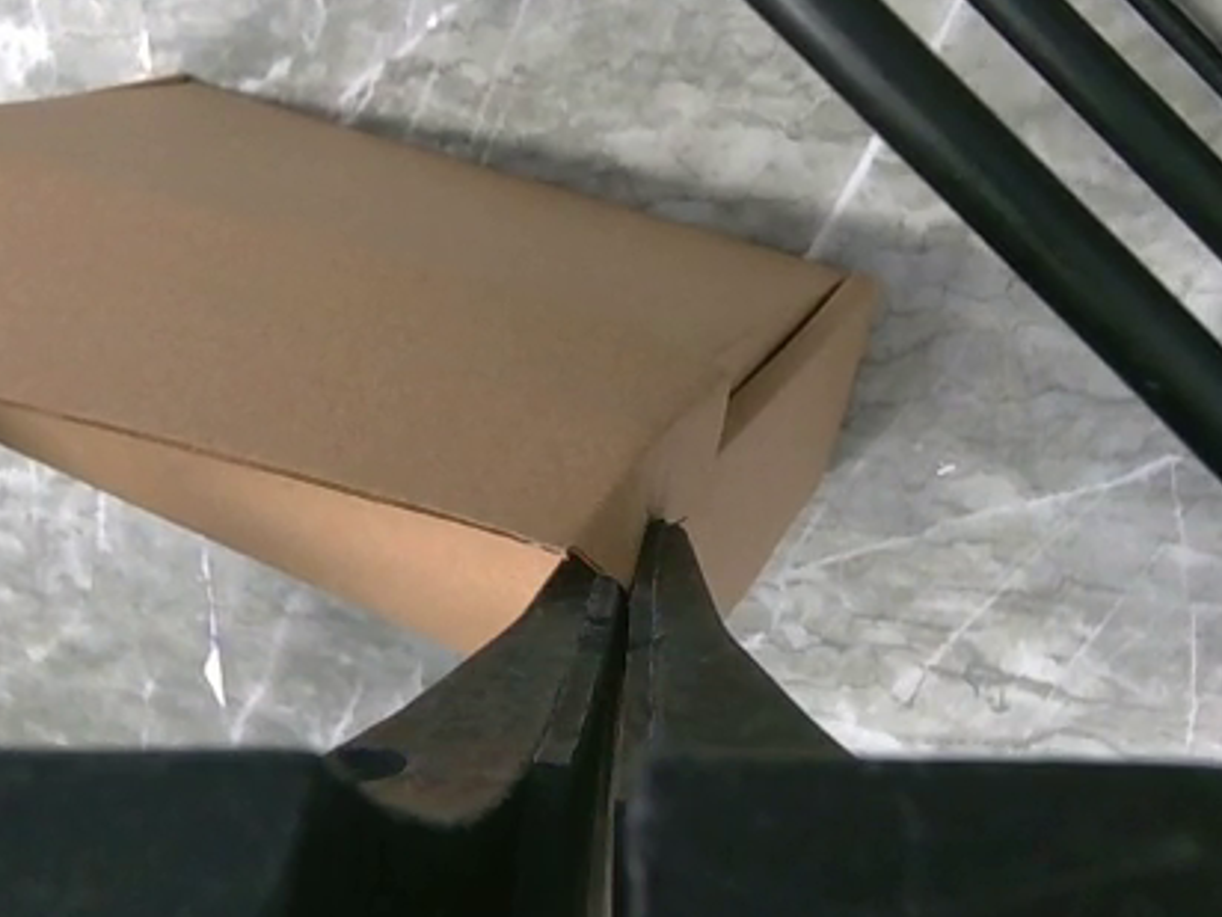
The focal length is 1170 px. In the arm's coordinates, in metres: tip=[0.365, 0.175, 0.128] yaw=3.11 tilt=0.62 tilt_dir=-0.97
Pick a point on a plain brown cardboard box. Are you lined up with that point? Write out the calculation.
Plain brown cardboard box: pixel (398, 369)
Spot straight below the gripper: (737, 443)
Offset right in the picture ≈ -0.033 m
Offset up in the picture ≈ 0.021 m
Picture right, in the arm's axes = (cos(yaw), sin(yaw)) = (cos(3.11), sin(3.11)) = (-1.000, 0.032)
Picture up, in the arm's axes = (-sin(yaw), cos(yaw)) = (-0.032, -1.000)
Move = offset right × picture right + offset up × picture up = -0.033 × (-1.000, 0.032) + 0.021 × (-0.032, -1.000) = (0.032, -0.022) m
Goal = tip + move = (0.365, 0.175) + (0.032, -0.022) = (0.397, 0.153) m
Distance to move = √(0.032² + (-0.022)²) = 0.039 m
Lined up (within 0.02 m)? 0.039 ≥ 0.02, so no
